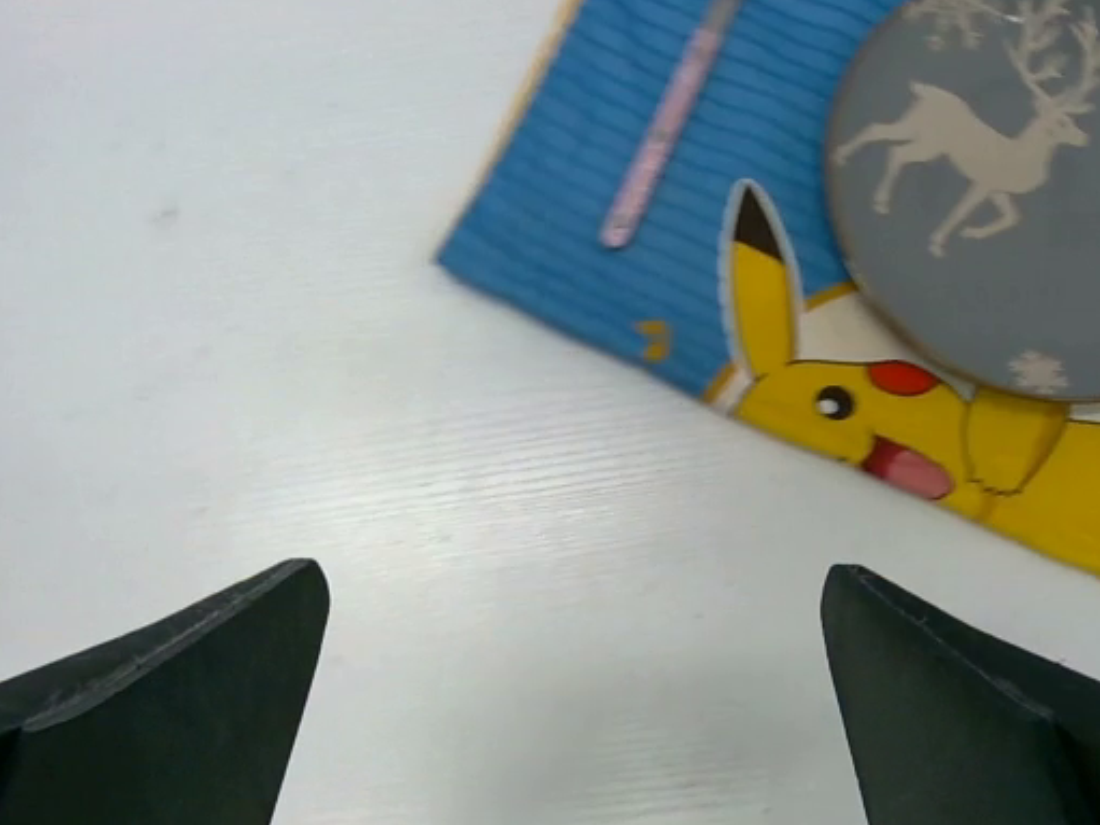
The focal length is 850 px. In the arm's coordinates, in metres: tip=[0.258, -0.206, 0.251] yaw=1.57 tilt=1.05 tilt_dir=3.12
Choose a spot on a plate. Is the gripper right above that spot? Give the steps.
Plate: pixel (1055, 169)
Where the gripper would land: (571, 611)
Gap right in the image ≈ 0.226 m
Gap up in the image ≈ 0.208 m
Image right, in the arm's axes = (cos(yaw), sin(yaw)) = (cos(1.57), sin(1.57)) = (0.001, 1.000)
Image up, in the arm's axes = (-sin(yaw), cos(yaw)) = (-1.000, 0.001)
Move = gap right × image right + gap up × image up = 0.226 × (0.001, 1.000) + 0.208 × (-1.000, 0.001) = (-0.208, 0.226) m
Target = tip + move = (0.258, -0.206) + (-0.208, 0.226) = (0.050, 0.020) m
Distance to move = √((-0.208)² + 0.226²) = 0.307 m
Lined up (within 0.02 m)? 0.307 ≥ 0.02, so no
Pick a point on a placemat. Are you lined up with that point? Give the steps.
Placemat: pixel (730, 298)
Where the gripper would land: (571, 611)
Gap right in the image ≈ 0.072 m
Gap up in the image ≈ 0.145 m
Image right, in the arm's axes = (cos(yaw), sin(yaw)) = (cos(1.57), sin(1.57)) = (0.001, 1.000)
Image up, in the arm's axes = (-sin(yaw), cos(yaw)) = (-1.000, 0.001)
Move = gap right × image right + gap up × image up = 0.072 × (0.001, 1.000) + 0.145 × (-1.000, 0.001) = (-0.145, 0.072) m
Target = tip + move = (0.258, -0.206) + (-0.145, 0.072) = (0.113, -0.134) m
Distance to move = √((-0.145)² + 0.072²) = 0.162 m
Lined up (within 0.02 m)? 0.162 ≥ 0.02, so no
